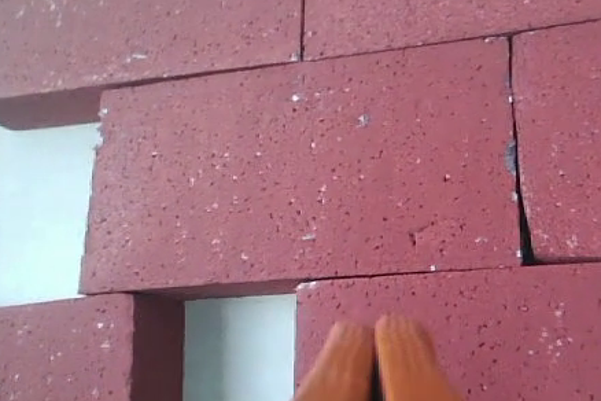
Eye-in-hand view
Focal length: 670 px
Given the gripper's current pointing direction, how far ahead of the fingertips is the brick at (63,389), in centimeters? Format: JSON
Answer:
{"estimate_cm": 20}
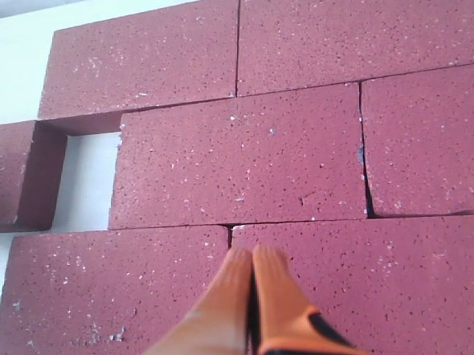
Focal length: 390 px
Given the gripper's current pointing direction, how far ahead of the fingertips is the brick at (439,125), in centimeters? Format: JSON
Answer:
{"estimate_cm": 20}
